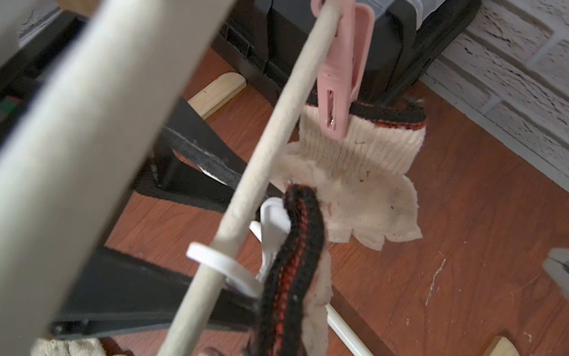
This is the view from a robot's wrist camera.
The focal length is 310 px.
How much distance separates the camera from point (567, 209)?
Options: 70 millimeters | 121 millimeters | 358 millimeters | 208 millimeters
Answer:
358 millimeters
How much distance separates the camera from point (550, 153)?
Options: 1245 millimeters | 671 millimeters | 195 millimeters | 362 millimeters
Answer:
362 millimeters
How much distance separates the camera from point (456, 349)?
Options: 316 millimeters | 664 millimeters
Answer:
316 millimeters
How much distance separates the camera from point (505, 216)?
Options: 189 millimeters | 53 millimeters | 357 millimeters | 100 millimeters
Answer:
357 millimeters
